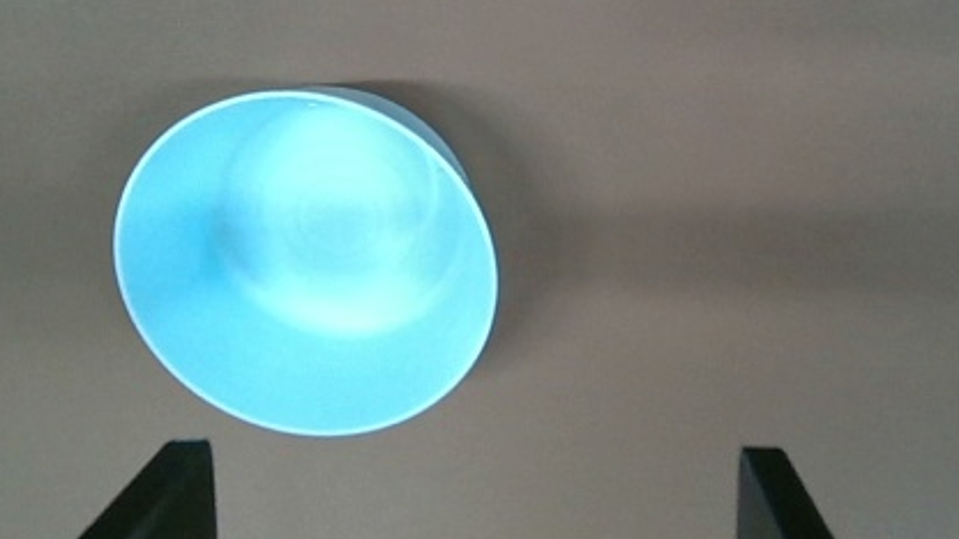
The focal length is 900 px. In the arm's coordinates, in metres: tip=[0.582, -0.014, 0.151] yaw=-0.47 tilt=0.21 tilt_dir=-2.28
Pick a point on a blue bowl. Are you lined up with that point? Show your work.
Blue bowl: at (307, 263)
Where the gripper would land: (527, 178)
Offset right in the image ≈ -0.079 m
Offset up in the image ≈ -0.032 m
Image right, in the arm's axes = (cos(yaw), sin(yaw)) = (cos(-0.47), sin(-0.47)) = (0.892, -0.453)
Image up, in the arm's axes = (-sin(yaw), cos(yaw)) = (0.453, 0.892)
Move = offset right · image right + offset up · image up = -0.079 · (0.892, -0.453) + (-0.032) · (0.453, 0.892) = (-0.085, 0.007) m
New position = tip + move = (0.582, -0.014) + (-0.085, 0.007) = (0.497, -0.007) m
Distance to move = √((-0.085)² + 0.007²) = 0.085 m
Lined up (within 0.02 m)? 0.085 ≥ 0.02, so no
